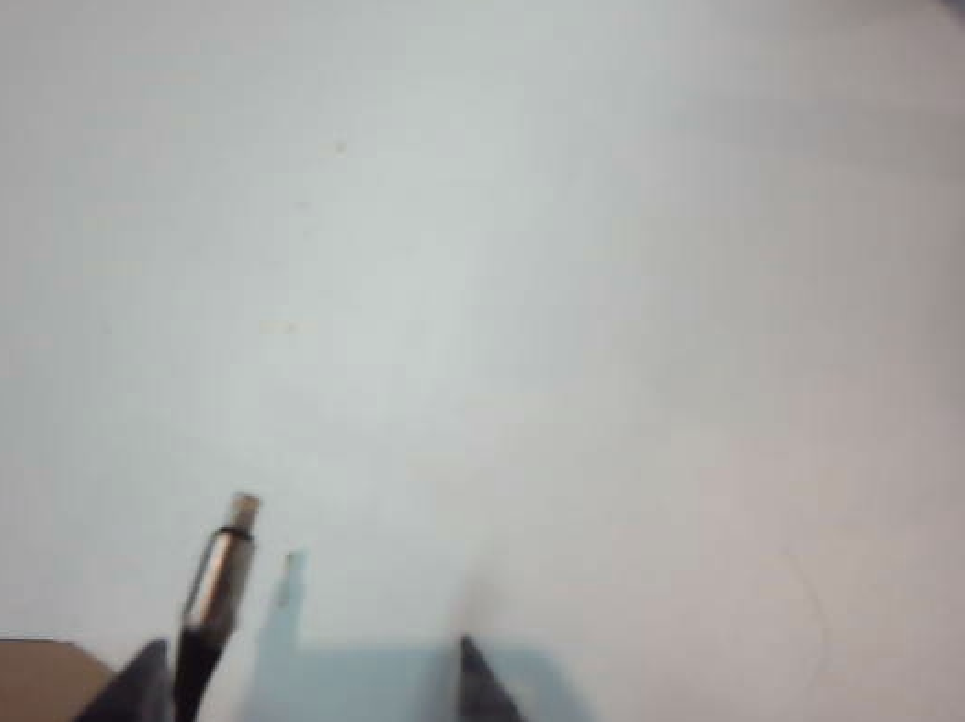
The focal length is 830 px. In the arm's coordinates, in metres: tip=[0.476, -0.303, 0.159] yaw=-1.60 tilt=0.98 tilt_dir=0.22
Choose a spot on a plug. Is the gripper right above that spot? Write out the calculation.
Plug: at (232, 552)
Spot straight below the gripper: (520, 700)
Gap right in the picture ~ -0.036 m
Gap up in the picture ~ 0.022 m
Picture right, in the arm's axes = (cos(yaw), sin(yaw)) = (cos(-1.60), sin(-1.60)) = (-0.029, -1.000)
Picture up, in the arm's axes = (-sin(yaw), cos(yaw)) = (1.000, -0.029)
Move = gap right * picture right + gap up * picture up = -0.036 * (-0.029, -1.000) + 0.022 * (1.000, -0.029) = (0.023, 0.035) m
Target = tip + move = (0.476, -0.303) + (0.023, 0.035) = (0.499, -0.268) m
Length of the move = sqrt(0.023**2 + 0.035**2) = 0.042 m
Lined up (within 0.02 m)? 0.042 >= 0.02, so no
